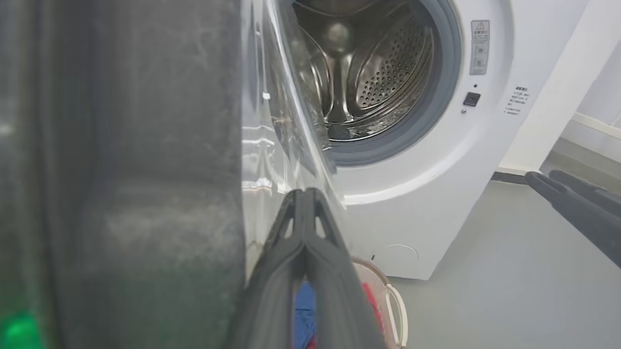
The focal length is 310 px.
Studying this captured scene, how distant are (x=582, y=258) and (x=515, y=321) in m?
0.454

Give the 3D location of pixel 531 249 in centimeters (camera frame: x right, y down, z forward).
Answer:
(71.3, 24.4, 95.2)

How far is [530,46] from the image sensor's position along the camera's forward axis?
17.22 inches

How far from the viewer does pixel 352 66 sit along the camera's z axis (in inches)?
33.71

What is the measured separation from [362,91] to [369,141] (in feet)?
1.116

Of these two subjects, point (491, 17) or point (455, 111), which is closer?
point (491, 17)

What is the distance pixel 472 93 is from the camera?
502mm

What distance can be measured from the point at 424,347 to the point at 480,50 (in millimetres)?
594

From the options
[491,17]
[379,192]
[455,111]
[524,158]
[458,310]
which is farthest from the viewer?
[524,158]

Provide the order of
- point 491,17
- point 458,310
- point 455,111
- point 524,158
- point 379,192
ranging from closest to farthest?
1. point 491,17
2. point 455,111
3. point 379,192
4. point 458,310
5. point 524,158

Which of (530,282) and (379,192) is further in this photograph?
(530,282)

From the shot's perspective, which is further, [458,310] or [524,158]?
[524,158]

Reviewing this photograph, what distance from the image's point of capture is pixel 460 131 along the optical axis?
0.541m

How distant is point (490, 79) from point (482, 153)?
0.131 metres

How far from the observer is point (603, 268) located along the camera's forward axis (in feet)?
3.015

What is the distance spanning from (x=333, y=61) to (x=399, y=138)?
0.396 meters

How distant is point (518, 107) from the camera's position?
1.610ft

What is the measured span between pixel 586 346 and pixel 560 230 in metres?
0.485

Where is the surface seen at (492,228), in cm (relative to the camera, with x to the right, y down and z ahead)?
(61.8, 18.4, 101.5)

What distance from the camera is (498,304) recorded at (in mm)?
760

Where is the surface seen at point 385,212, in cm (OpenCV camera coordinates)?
(15.4, 7.8, 62.8)

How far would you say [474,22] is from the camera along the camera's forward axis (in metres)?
0.442

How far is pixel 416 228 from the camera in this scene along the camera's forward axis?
2.142ft
